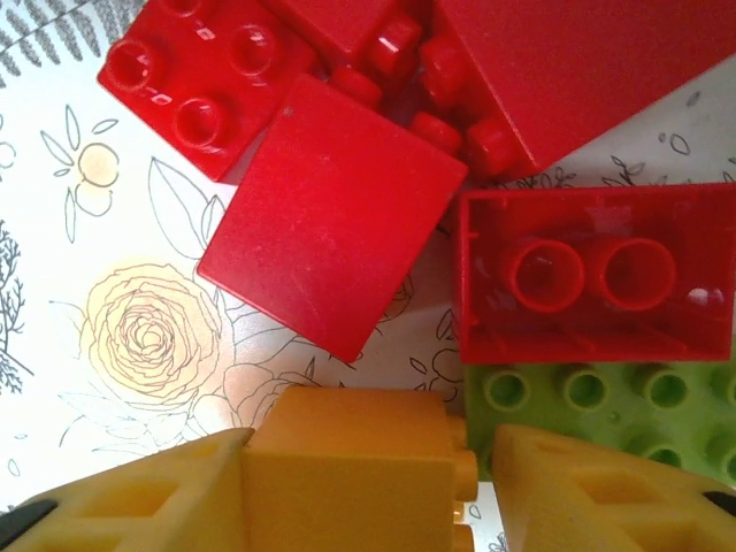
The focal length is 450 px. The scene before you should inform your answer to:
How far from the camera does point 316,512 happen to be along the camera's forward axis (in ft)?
0.257

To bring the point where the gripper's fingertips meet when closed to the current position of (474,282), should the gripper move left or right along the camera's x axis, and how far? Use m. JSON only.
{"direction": "right", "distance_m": 0.018}

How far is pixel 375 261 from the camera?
0.074 meters

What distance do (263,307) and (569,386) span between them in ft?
0.205

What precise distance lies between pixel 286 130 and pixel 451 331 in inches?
2.34

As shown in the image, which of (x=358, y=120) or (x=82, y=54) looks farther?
(x=82, y=54)

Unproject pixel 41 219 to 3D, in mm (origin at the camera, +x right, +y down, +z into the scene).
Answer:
(-82, -14, 111)

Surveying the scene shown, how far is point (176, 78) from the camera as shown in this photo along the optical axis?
83mm

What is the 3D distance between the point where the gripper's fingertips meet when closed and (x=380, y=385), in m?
0.018

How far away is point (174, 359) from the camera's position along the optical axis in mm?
113

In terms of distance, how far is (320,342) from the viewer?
0.250 feet

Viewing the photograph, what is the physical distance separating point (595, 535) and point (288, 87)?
84 millimetres

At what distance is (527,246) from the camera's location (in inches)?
3.15

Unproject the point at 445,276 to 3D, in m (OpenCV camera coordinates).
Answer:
(0.017, 0.000, 0.105)

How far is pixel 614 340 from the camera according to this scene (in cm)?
8.4

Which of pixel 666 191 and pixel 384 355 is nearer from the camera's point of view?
pixel 666 191

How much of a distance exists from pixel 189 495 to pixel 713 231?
0.096m

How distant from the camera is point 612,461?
2.83 inches

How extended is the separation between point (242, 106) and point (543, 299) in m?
0.066

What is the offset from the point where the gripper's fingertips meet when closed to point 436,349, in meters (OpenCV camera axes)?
(0.014, -0.018, 0.014)

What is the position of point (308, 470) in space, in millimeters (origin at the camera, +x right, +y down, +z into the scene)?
(-11, 34, 77)

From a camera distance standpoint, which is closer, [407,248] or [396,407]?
[407,248]

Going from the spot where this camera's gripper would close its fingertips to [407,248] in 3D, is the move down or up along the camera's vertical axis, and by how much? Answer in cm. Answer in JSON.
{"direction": "up", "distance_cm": 4.0}

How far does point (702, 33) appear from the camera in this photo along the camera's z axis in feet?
0.216

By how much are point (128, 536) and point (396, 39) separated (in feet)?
0.266
